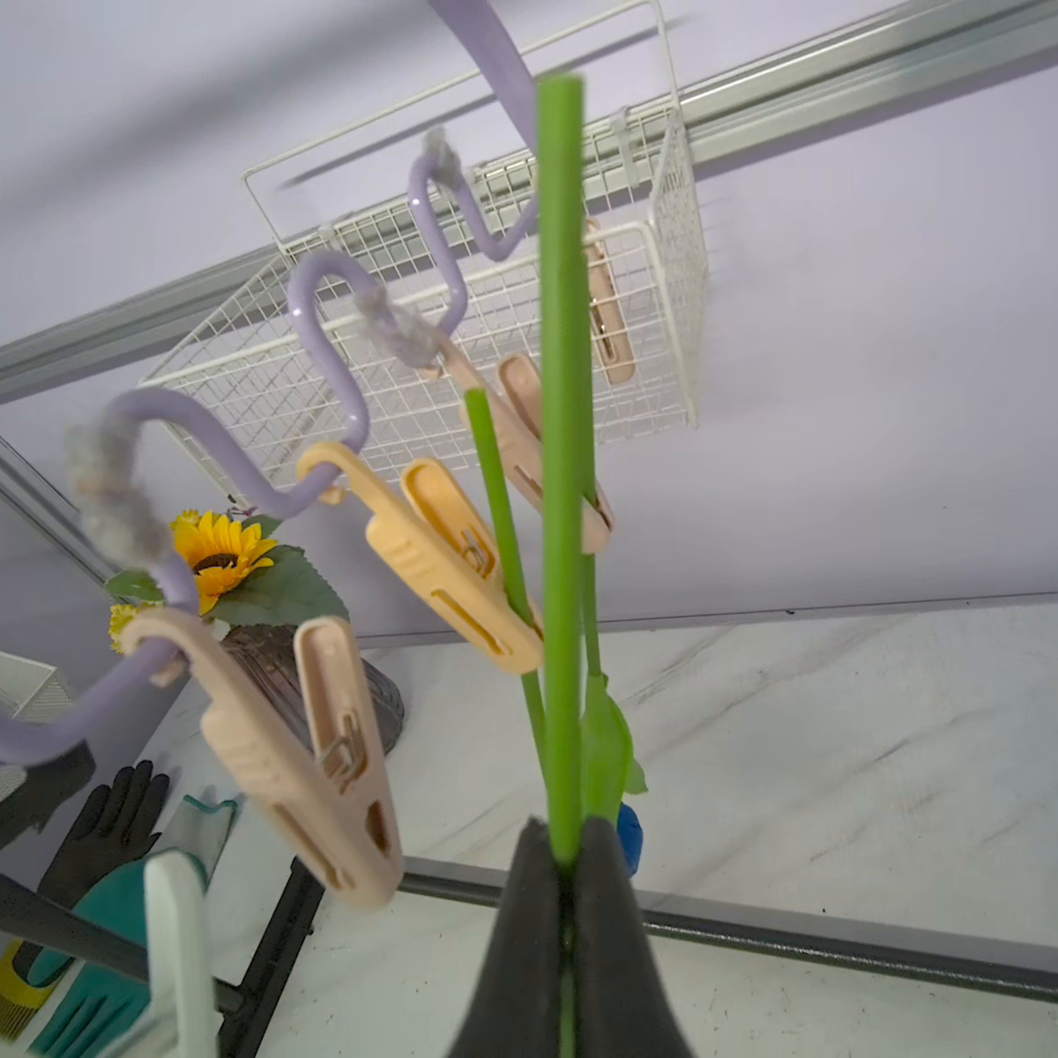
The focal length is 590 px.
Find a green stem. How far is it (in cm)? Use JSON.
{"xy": [562, 90], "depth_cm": 5.6}
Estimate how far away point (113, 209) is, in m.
0.42
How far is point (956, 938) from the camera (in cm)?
34.8
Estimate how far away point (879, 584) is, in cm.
51.9
